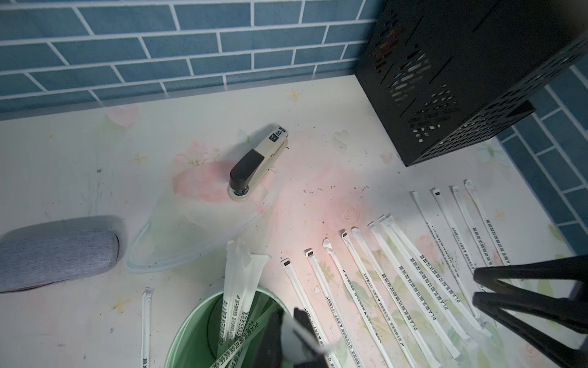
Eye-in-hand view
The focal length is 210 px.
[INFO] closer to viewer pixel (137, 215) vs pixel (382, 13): Pixel (137, 215)
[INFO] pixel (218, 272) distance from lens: 31.4 cm
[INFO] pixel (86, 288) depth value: 28.4 cm
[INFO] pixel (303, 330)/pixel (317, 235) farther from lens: Pixel (317, 235)
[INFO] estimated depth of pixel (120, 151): 35.3 cm
